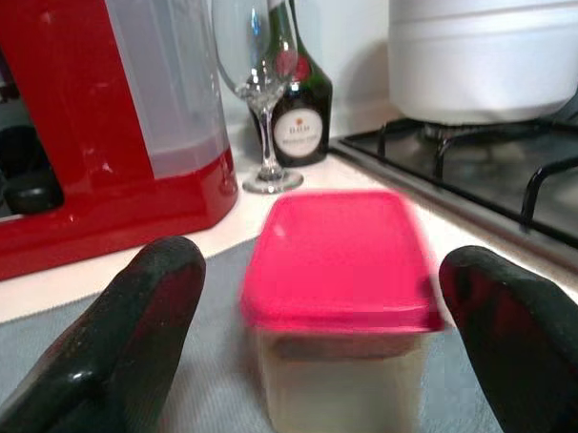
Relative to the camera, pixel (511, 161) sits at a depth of 14.8 inches.
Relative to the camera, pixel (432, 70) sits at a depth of 14.7 inches.
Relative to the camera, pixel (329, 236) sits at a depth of 5.9 inches.
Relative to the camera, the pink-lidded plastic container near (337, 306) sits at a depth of 4.4 inches.
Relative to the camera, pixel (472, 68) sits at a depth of 13.8 inches.
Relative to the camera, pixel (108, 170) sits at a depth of 11.4 inches.
